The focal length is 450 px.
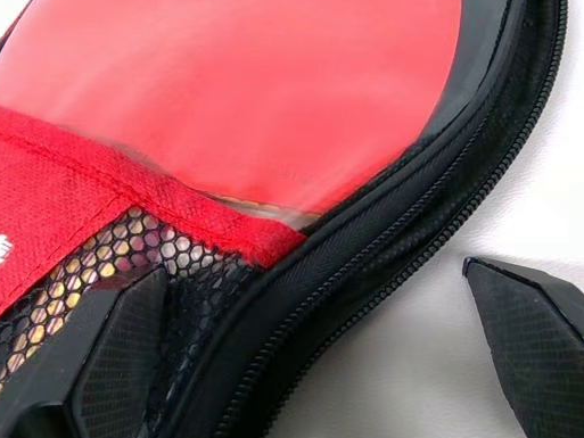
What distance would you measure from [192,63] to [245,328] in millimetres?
72

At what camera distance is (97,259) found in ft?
0.339

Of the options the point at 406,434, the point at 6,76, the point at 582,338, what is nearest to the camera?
the point at 582,338

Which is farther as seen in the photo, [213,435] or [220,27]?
[220,27]

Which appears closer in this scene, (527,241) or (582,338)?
(582,338)

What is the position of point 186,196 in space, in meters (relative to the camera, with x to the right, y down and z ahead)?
(-0.024, -0.005, 0.102)

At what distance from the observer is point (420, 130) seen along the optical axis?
0.104 meters

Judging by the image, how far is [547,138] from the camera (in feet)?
0.383

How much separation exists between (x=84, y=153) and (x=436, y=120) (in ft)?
0.282

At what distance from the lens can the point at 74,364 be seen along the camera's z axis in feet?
0.199

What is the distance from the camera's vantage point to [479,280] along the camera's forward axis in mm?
100

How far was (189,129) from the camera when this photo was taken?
0.112 meters

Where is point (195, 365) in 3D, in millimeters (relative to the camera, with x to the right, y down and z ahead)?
(-19, 29, 87)

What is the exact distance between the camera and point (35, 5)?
0.148m

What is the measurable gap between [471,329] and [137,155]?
0.089 meters

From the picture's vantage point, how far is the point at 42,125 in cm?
11.8

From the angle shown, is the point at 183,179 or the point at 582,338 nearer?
the point at 582,338

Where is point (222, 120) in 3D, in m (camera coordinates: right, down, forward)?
(-0.017, -0.025, 0.113)

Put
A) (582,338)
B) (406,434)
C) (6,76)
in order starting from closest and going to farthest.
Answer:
(582,338)
(406,434)
(6,76)

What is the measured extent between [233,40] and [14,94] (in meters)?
0.070

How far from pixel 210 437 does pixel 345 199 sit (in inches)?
2.27

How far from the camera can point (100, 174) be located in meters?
0.112

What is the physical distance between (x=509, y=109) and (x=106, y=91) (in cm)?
10.5
